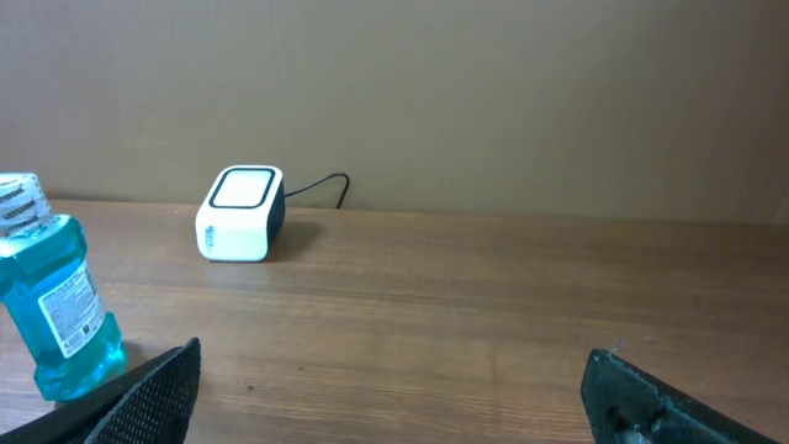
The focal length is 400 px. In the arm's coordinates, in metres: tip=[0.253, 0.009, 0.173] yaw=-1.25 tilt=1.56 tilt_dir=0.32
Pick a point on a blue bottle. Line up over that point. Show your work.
Blue bottle: at (56, 302)
Where the gripper would land: below the image
Offset right in the image ≈ -0.238 m
Offset up in the image ≈ 0.159 m
Image right, in the arm's axes = (cos(yaw), sin(yaw)) = (cos(-1.25), sin(-1.25)) = (0.315, -0.949)
Image up, in the arm's axes = (-sin(yaw), cos(yaw)) = (0.949, 0.315)
Move = offset right × image right + offset up × image up = -0.238 × (0.315, -0.949) + 0.159 × (0.949, 0.315) = (0.076, 0.276) m
Goal = tip + move = (0.253, 0.009) + (0.076, 0.276) = (0.329, 0.285) m
Length of the move = √(0.076² + 0.276²) = 0.286 m
Lined up to begin with (within 0.02 m)? 0.286 ≥ 0.02, so no
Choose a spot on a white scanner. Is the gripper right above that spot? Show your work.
White scanner: at (241, 213)
Where the gripper would land: below the image
Offset right in the image ≈ -0.182 m
Offset up in the image ≈ 0.370 m
Image right, in the arm's axes = (cos(yaw), sin(yaw)) = (cos(-1.25), sin(-1.25)) = (0.315, -0.949)
Image up, in the arm's axes = (-sin(yaw), cos(yaw)) = (0.949, 0.315)
Move = offset right × image right + offset up × image up = -0.182 × (0.315, -0.949) + 0.370 × (0.949, 0.315) = (0.294, 0.289) m
Goal = tip + move = (0.253, 0.009) + (0.294, 0.289) = (0.547, 0.298) m
Length of the move = √(0.294² + 0.289²) = 0.412 m
Lined up (within 0.02 m)? 0.412 ≥ 0.02, so no
